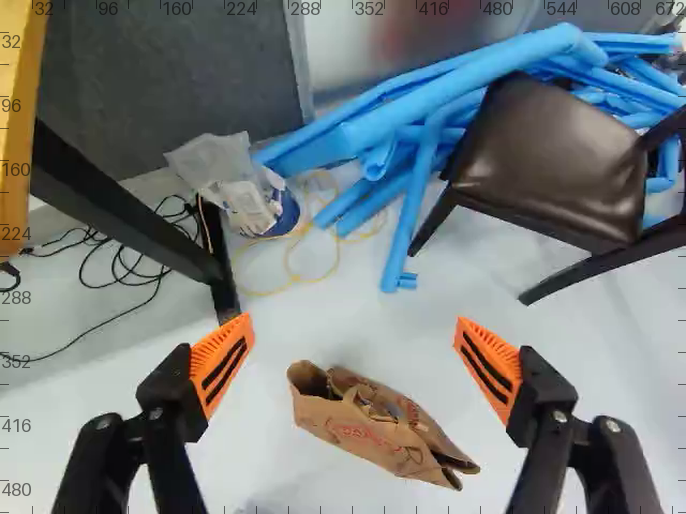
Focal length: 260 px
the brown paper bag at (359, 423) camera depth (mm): 522
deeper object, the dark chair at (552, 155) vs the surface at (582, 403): surface at (582, 403)
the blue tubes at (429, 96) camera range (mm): 589
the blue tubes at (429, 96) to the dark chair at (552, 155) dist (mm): 305
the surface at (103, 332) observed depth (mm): 810
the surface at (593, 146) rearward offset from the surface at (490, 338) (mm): 432
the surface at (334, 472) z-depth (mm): 715
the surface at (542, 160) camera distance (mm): 555
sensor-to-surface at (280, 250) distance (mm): 933
